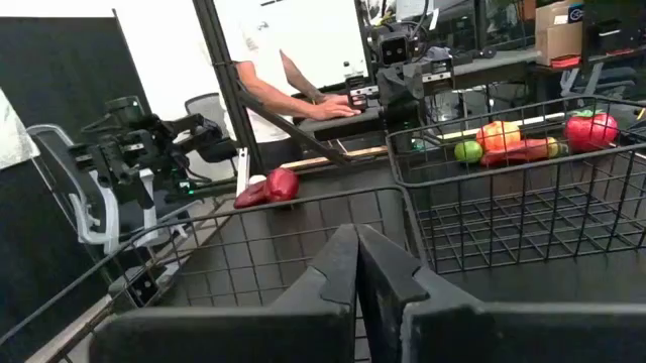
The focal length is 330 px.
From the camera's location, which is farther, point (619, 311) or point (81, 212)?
point (81, 212)

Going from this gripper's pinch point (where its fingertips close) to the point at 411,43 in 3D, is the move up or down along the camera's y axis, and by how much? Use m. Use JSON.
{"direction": "up", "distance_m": 0.261}

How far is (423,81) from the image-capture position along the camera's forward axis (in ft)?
1.818

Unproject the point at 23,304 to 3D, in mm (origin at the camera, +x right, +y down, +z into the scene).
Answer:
(-1570, 627, 1677)

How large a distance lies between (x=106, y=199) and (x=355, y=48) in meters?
2.498

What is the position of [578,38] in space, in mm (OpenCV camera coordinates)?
(1562, -898, 2030)

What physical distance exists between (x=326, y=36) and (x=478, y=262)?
3201mm

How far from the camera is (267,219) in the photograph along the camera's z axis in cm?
62.9

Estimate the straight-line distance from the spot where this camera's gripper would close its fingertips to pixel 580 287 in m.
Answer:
0.303

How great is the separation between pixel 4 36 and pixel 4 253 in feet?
3.829

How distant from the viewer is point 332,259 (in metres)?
0.078

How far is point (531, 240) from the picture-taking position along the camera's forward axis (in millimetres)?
379

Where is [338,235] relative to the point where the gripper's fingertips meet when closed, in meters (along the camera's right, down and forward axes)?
(-0.008, -0.003, -0.013)

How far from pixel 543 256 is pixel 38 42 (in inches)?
105.35

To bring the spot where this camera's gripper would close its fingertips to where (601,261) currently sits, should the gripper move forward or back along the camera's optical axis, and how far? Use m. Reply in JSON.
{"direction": "forward", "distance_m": 0.216}

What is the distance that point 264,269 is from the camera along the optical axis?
46.0 cm

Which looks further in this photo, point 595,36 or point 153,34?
point 153,34

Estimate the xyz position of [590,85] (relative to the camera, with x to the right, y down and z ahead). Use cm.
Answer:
(236.7, -87.8, 293.3)

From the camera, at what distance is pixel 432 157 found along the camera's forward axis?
0.739m

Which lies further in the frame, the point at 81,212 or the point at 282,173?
the point at 81,212

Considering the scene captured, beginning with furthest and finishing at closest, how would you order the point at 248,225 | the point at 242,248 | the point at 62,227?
1. the point at 62,227
2. the point at 248,225
3. the point at 242,248

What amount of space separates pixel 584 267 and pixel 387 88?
364 mm

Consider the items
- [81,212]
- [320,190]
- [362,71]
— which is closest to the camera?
[320,190]

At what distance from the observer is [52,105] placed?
1.952 meters

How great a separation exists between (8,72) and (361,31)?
2.586m

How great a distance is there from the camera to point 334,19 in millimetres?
3125

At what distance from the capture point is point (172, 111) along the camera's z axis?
2.985 m
